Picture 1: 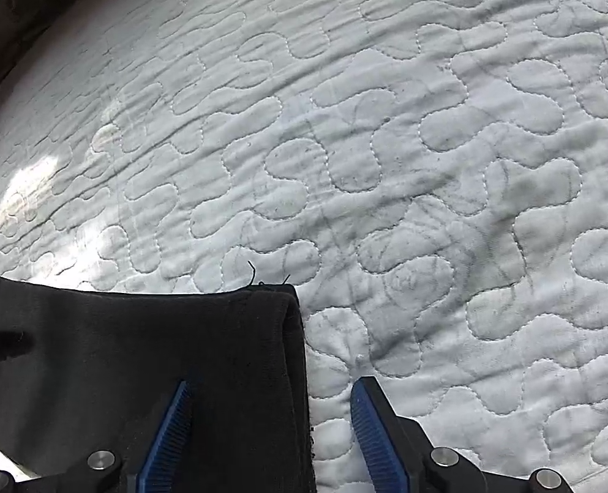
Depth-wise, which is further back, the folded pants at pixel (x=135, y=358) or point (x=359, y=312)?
That's the folded pants at pixel (x=135, y=358).
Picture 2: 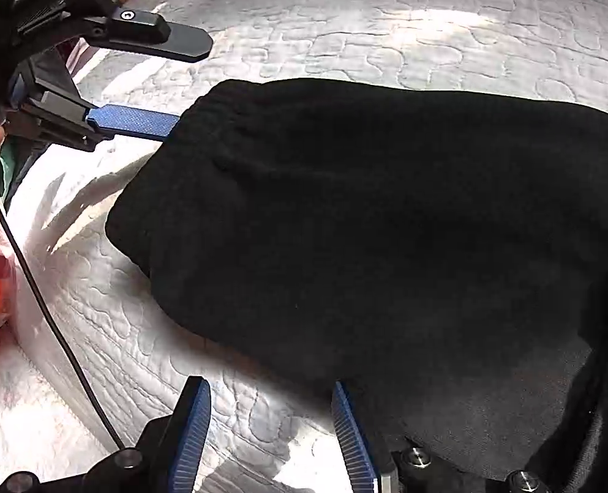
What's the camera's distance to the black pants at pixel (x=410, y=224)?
About 17.2 cm from the camera.
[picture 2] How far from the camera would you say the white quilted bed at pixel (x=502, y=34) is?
I'd say 20.3 cm.
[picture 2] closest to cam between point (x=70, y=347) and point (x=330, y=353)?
Point (x=330, y=353) sits closer.
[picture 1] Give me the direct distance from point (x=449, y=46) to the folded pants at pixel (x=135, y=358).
Straight line: 20.1 cm.
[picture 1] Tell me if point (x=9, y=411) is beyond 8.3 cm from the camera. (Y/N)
Y
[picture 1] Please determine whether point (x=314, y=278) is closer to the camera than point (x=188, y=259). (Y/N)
Y
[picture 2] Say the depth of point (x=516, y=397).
Roughly 12.8 cm.
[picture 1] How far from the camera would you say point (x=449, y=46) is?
Somewhere near 13.7 cm.
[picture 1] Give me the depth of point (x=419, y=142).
Its depth is about 13.7 cm.
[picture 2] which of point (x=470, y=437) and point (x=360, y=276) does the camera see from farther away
That's point (x=360, y=276).
